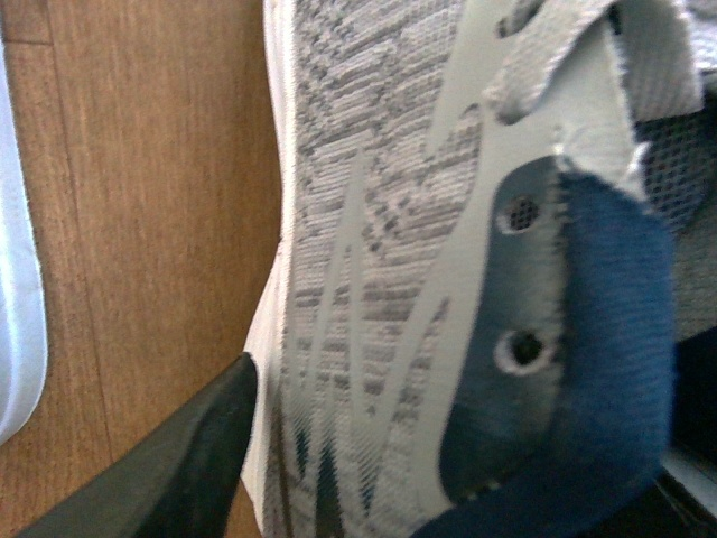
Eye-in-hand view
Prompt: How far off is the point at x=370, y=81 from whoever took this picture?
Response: 7.3 cm

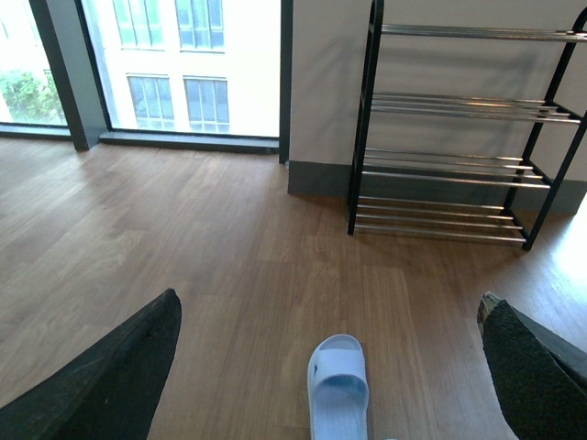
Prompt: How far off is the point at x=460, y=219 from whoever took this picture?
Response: 108.2 cm

